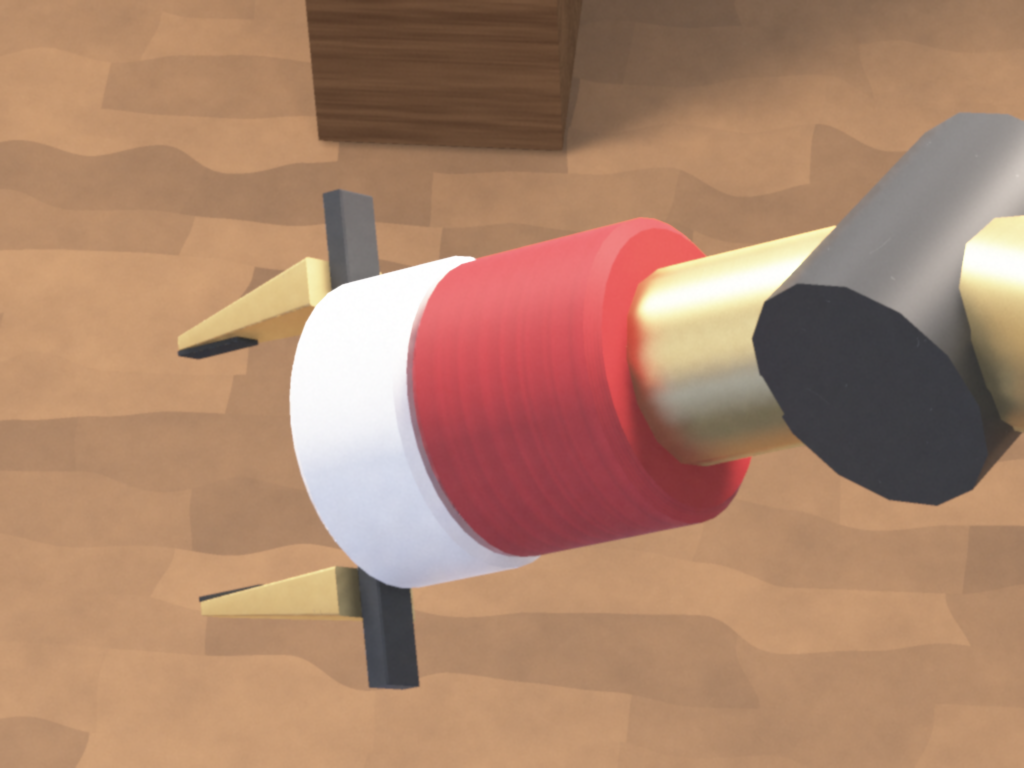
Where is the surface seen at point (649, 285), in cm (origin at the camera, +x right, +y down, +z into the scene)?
(3.1, -2.2, 91.9)

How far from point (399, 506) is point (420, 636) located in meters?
1.464

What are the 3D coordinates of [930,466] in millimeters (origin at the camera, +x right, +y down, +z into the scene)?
(91, 18, 877)

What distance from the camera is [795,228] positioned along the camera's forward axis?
262.3cm

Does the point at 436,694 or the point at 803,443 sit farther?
the point at 436,694

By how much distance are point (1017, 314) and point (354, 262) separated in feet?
0.656

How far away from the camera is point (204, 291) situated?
260.3 cm

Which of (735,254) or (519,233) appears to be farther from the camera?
(519,233)

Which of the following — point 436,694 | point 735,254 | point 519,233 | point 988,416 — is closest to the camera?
point 988,416

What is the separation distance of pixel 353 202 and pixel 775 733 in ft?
4.536

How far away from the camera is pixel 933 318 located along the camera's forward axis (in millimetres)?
853

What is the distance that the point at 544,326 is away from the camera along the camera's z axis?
0.912m

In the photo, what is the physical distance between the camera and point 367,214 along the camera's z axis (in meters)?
0.991

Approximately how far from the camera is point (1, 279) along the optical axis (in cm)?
261.7

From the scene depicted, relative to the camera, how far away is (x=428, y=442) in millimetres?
928

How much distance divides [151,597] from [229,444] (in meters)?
0.130

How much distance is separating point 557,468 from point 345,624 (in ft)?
4.916

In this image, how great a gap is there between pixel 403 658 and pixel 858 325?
0.165 m

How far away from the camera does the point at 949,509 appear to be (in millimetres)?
2450

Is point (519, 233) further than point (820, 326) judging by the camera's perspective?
Yes

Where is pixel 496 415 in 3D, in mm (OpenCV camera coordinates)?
(-4, 7, 917)

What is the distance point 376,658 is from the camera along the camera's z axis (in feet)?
3.163

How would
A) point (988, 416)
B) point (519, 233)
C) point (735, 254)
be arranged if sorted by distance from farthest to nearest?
1. point (519, 233)
2. point (735, 254)
3. point (988, 416)
